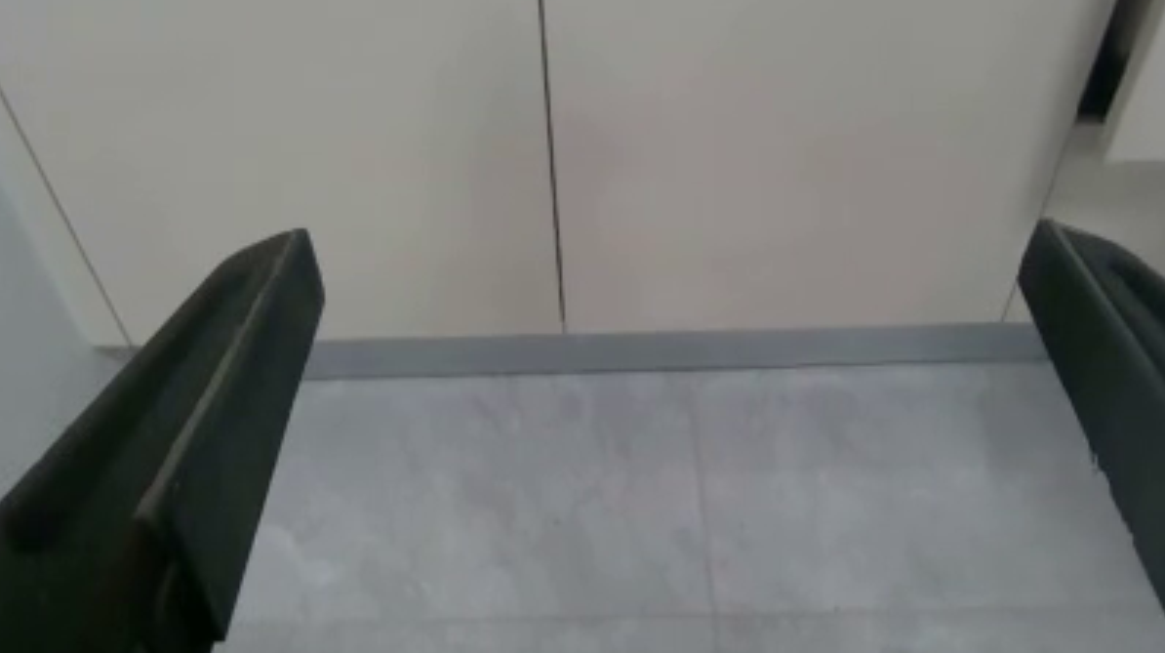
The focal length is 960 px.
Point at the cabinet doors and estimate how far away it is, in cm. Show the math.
Pixel: (844, 24)
Endpoints: (548, 45), (1093, 45)
Span in the image = 1093 − 548 = 545 px
True span ≈ 40.4 cm
Distance = focal length × true span ÷ span in the image = 960 × 40.4 ÷ 545 = 71.2 cm
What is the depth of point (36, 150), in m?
0.779
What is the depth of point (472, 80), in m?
0.730
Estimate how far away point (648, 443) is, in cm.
100.9
